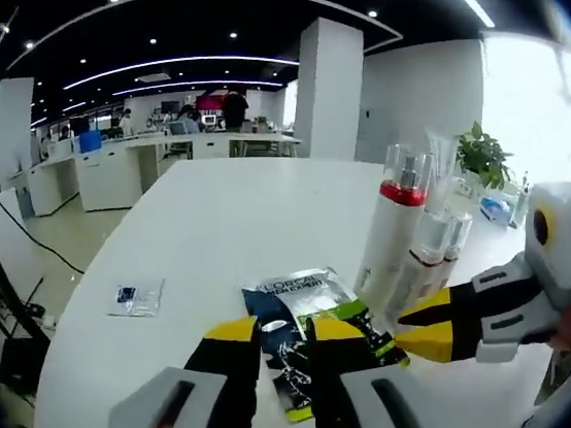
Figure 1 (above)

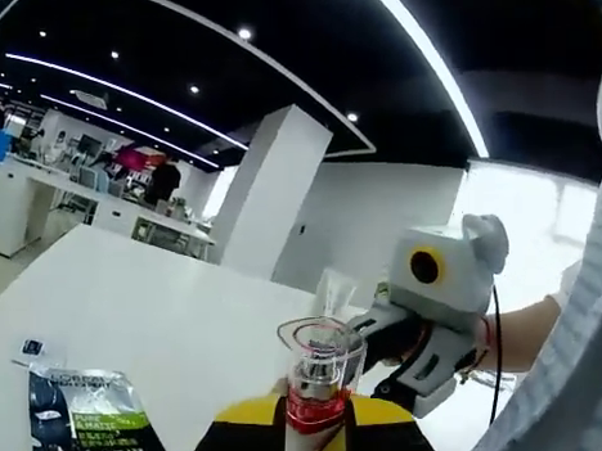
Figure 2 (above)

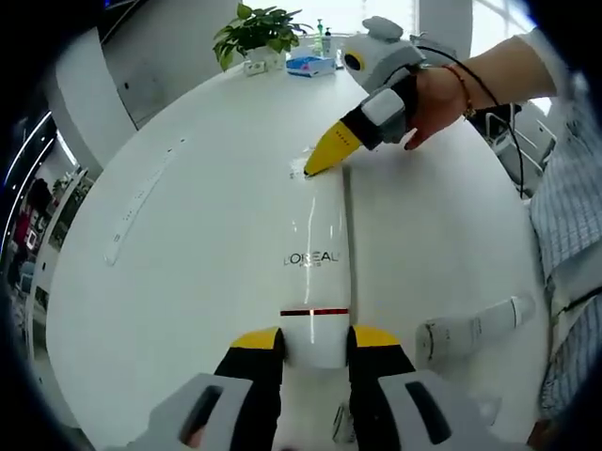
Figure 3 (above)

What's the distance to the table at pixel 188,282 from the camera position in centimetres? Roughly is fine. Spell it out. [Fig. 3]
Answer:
Fifteen centimetres.
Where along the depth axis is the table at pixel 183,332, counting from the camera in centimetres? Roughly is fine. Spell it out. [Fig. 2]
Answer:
Thirty-nine centimetres.
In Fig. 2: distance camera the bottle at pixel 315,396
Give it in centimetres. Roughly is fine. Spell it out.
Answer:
Eleven centimetres.
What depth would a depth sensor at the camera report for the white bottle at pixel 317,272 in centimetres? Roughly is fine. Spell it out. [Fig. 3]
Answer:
Twelve centimetres.
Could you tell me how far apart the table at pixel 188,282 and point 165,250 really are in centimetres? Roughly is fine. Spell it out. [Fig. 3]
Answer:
Six centimetres.
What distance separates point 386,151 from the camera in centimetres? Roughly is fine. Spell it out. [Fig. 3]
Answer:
Twenty-two centimetres.
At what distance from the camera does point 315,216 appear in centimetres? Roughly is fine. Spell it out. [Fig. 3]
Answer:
Fourteen centimetres.
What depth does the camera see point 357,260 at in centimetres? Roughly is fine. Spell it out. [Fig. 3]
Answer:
Fifteen centimetres.
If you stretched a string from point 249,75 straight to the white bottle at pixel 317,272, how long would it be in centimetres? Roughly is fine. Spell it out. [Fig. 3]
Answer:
Eighty-six centimetres.
